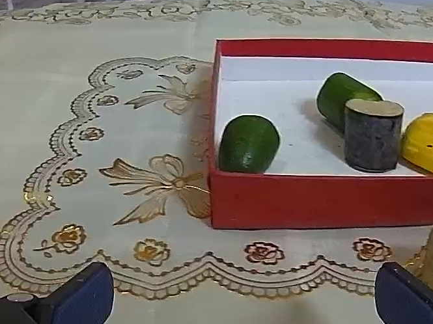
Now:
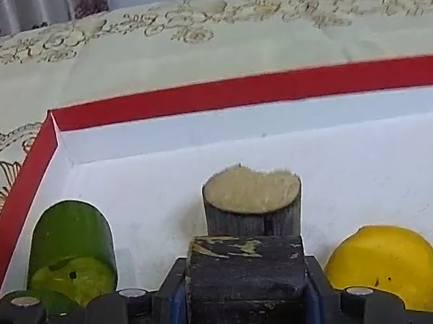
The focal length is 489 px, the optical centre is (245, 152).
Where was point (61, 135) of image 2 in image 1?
[223, 59]
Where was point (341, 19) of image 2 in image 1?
[392, 25]
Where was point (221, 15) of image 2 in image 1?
[302, 10]
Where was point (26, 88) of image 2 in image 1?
[161, 35]
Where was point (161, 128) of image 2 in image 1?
[291, 64]
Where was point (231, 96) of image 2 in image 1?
[338, 51]
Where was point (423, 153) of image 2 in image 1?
out of view
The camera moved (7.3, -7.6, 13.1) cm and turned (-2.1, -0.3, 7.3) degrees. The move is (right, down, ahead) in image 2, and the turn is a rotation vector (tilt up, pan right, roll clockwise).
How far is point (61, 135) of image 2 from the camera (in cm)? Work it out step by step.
In image 1: (223, 59)
Lens distortion: too large to triangulate
Depth ≈ 24.8 cm
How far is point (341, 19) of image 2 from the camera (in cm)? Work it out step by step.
In image 1: (392, 25)
Lens distortion: too large to triangulate
Depth ≈ 41.9 cm
